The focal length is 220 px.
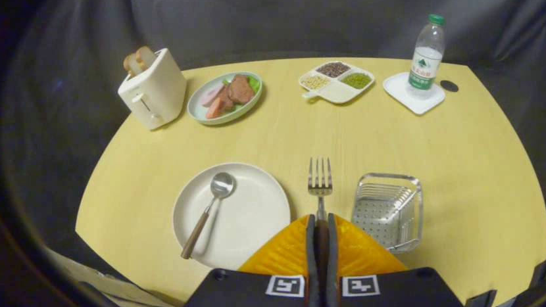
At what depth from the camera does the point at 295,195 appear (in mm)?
351

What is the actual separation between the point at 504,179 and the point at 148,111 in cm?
84.5

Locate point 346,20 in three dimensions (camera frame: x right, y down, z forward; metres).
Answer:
(0.200, -0.472, 0.515)

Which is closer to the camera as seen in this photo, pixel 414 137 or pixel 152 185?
pixel 414 137

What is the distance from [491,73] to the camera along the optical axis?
38.0cm

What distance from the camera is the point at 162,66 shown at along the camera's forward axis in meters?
0.508

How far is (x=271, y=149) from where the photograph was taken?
428 mm

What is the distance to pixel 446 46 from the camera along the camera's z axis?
0.419 metres

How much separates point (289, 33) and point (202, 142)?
1.626 ft

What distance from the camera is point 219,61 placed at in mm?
817

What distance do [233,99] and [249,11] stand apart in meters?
0.386

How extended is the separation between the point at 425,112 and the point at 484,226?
30.8 cm

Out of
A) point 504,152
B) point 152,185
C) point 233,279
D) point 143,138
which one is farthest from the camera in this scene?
point 143,138

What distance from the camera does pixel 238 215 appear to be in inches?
13.68

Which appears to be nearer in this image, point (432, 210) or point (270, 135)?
point (432, 210)

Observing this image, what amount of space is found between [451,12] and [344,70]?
41.3 cm

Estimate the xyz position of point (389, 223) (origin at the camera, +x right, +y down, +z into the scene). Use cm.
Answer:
(16.4, 12.3, 26.9)

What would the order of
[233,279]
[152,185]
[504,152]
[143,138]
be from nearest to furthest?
[233,279] → [504,152] → [152,185] → [143,138]

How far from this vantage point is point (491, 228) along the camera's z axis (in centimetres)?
19.3

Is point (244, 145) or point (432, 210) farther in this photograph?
point (244, 145)

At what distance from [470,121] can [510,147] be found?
13.0cm

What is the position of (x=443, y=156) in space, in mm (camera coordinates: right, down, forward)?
(307, 14, 305)

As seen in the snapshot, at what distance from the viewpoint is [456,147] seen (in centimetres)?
30.5
